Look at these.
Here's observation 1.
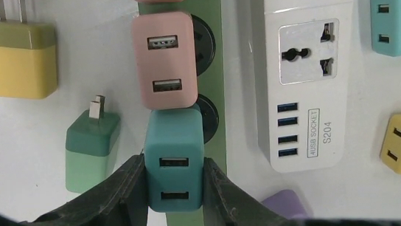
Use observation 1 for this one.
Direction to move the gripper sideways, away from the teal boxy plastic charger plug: left.
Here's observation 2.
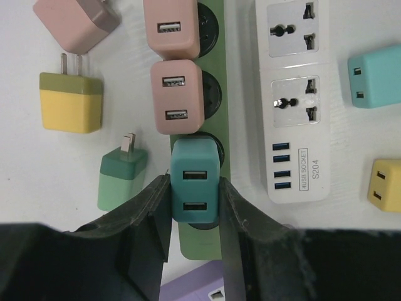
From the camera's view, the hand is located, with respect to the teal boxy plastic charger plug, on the right.
